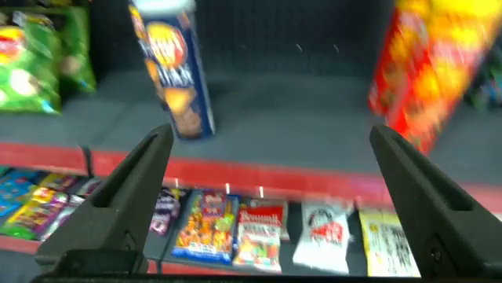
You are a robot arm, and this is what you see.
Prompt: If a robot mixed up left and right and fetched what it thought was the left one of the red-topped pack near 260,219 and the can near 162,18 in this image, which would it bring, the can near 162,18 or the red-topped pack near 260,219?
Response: the red-topped pack

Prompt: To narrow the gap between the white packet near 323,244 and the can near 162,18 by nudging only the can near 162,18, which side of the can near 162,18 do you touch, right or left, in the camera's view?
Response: left

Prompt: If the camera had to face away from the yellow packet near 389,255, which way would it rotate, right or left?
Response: left

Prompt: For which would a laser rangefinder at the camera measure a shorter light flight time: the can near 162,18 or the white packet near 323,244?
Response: the can

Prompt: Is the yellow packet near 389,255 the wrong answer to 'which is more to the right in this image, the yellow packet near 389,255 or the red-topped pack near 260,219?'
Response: no

